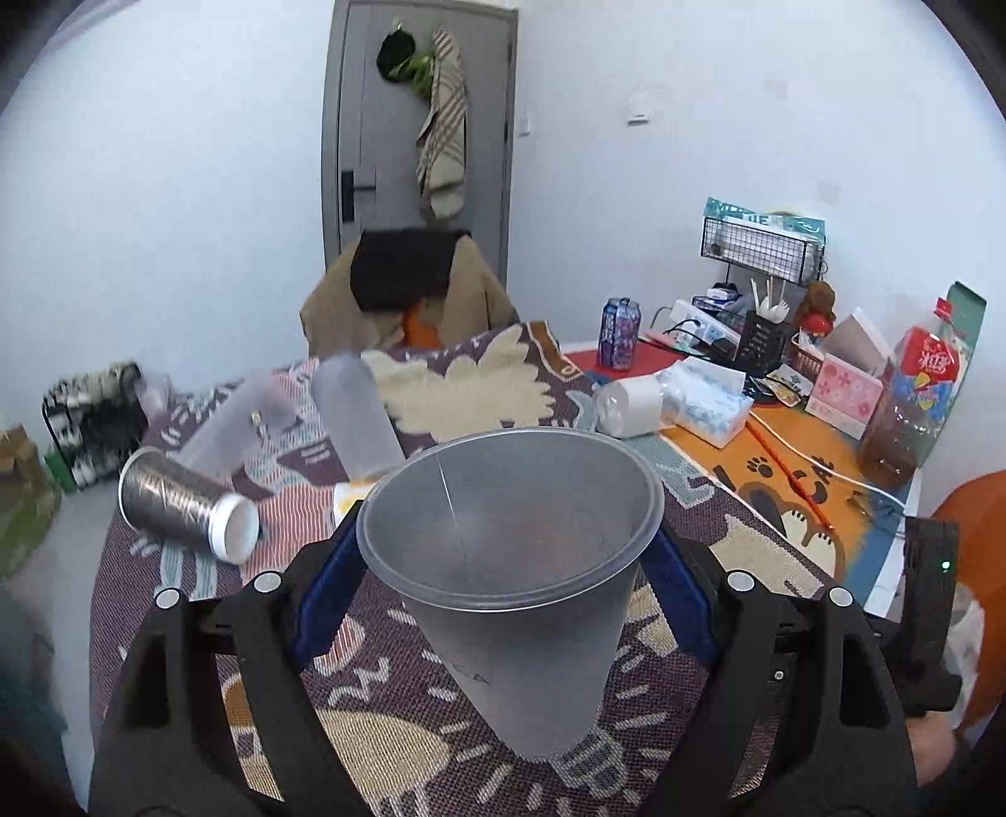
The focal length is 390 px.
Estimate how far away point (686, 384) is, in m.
0.484
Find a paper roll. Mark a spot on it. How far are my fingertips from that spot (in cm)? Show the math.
Where the fingertips would meet: at (502, 504), depth ≈ 13.1 cm
Paper roll: at (629, 403), depth ≈ 42.4 cm
Forward = object depth - fingertip depth = 42.4 - 13.1 = 29.3 cm
Right of the fingertips ≈ 14.4 cm
Down from the fingertips ≈ -3.5 cm
Distance = sqrt(forward^2 + right^2 + down^2) = sqrt(29.3^2 + 14.4^2 + (-3.5)^2) = 32.8 cm
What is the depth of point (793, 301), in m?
0.649
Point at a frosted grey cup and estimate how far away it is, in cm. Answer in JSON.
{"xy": [513, 566], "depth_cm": 13.8}
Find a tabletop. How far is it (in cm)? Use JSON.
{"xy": [776, 494], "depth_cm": 37.5}
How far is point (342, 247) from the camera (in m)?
1.493
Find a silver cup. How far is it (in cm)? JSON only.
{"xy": [183, 503], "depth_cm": 23.3}
